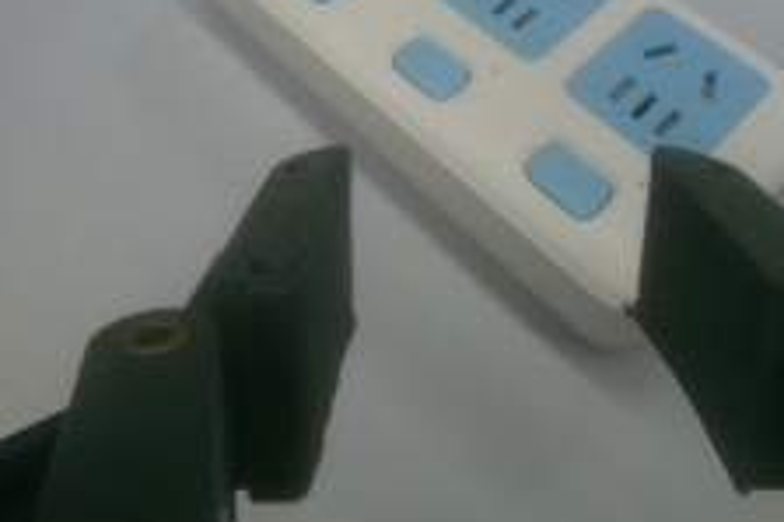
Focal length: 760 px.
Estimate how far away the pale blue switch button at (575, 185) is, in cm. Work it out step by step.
Real span ≈ 1.7 cm
Edges: (540, 155), (601, 208)
Span in the image = sqrt((601 - 540)^2 + (208 - 155)^2) = 81 px
Depth = focal length * real span / span in the image = 760 * 1.7 / 81 = 16.0 cm
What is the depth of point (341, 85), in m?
0.185
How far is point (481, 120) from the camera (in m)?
0.170
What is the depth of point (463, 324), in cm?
17.7
